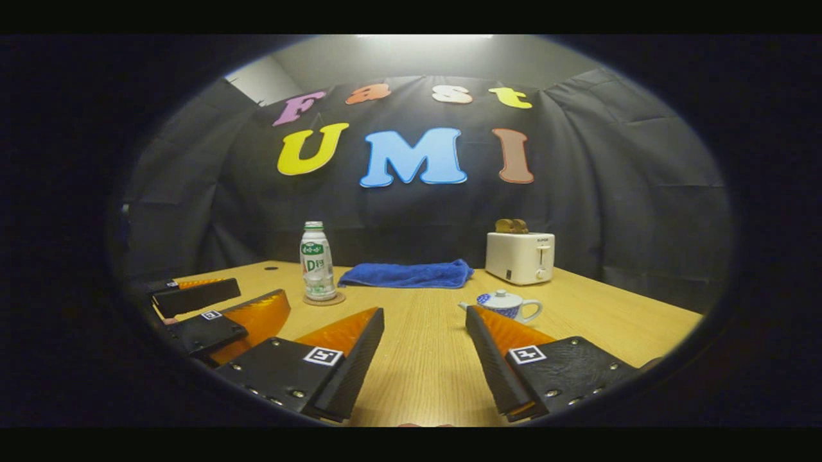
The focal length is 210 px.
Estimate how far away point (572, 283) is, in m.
0.419
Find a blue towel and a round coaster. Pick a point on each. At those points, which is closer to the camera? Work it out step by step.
Blue towel: pixel (406, 274), depth ≈ 54.3 cm
Round coaster: pixel (323, 299), depth ≈ 39.2 cm
Compare the depths: 39.2 < 54.3
Closer: round coaster
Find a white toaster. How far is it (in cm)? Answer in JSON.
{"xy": [519, 256], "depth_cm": 45.8}
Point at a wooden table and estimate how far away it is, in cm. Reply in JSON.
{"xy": [423, 346], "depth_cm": 23.8}
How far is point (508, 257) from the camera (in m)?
0.501
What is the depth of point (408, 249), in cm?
70.9
